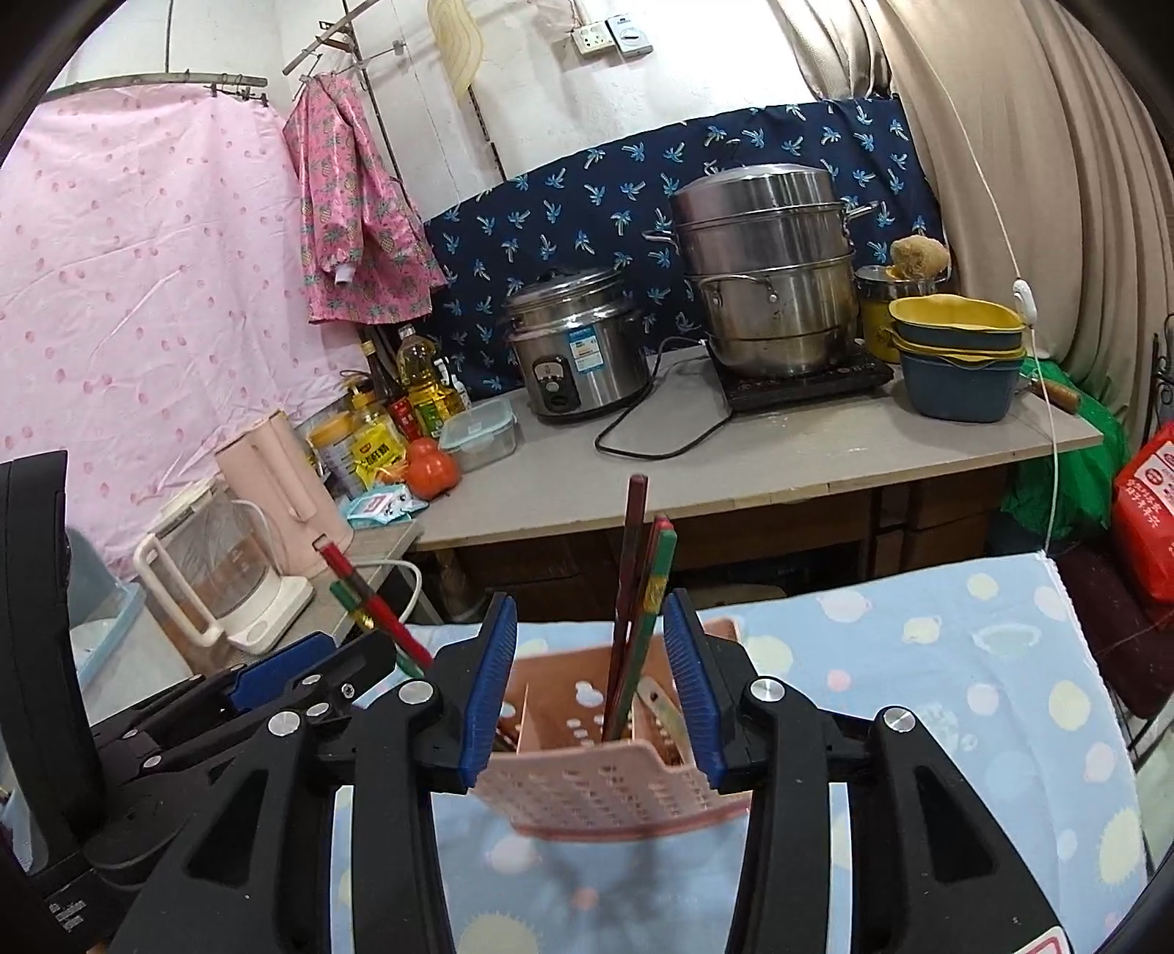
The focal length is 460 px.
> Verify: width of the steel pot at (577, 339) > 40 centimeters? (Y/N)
N
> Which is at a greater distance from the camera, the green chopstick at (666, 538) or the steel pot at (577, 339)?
The steel pot
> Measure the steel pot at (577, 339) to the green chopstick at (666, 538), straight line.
About 62.6 centimeters
